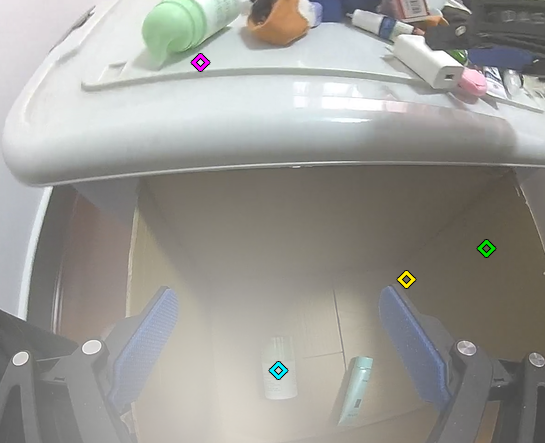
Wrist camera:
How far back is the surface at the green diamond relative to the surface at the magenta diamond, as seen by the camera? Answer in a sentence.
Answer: With the surface at the magenta diamond set to zero depth, the surface at the green diamond sits at 89 mm.
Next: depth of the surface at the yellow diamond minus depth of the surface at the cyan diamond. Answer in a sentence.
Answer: The extra depth of the surface at the yellow diamond over the surface at the cyan diamond is 92 mm.
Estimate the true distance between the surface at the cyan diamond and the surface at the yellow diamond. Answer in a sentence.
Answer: The Euclidean distance from the surface at the cyan diamond to the surface at the yellow diamond measures 265 mm.
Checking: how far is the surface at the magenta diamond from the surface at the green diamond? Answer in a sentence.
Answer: A straight line from the surface at the magenta diamond to the surface at the green diamond would be 343 mm long.
